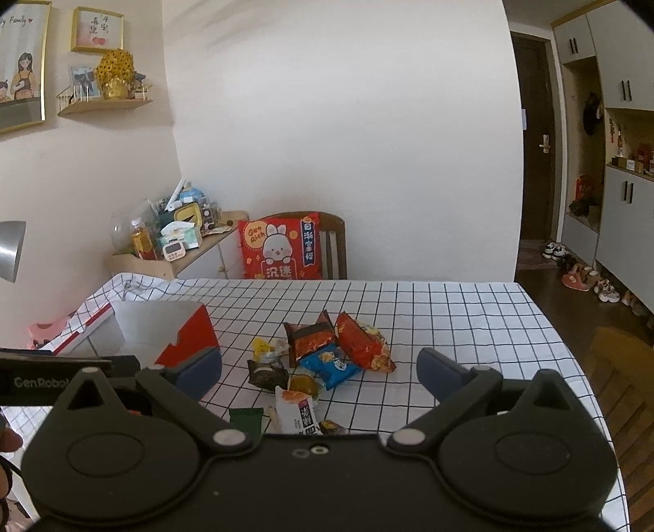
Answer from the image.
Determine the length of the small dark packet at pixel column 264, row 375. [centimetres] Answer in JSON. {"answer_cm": 5.9}
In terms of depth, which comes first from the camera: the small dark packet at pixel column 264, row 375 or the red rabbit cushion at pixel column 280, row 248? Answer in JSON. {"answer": "small dark packet"}
